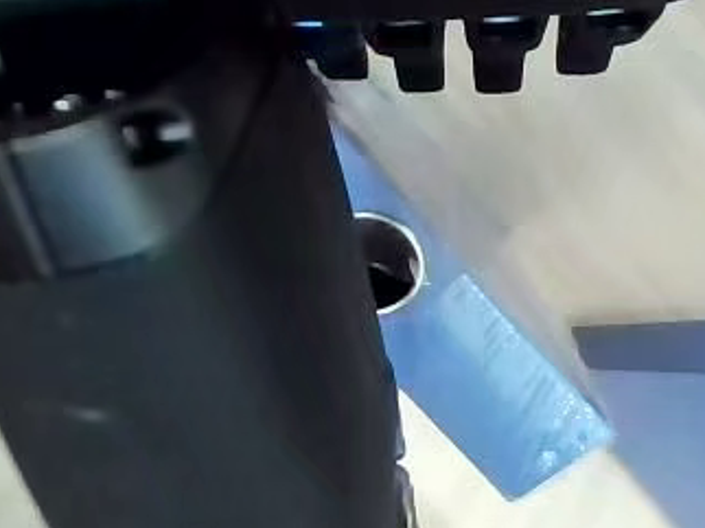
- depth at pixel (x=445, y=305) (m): 0.125
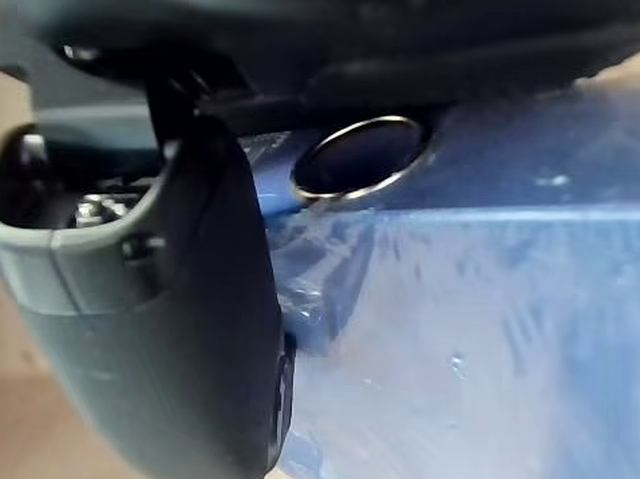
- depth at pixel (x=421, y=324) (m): 0.083
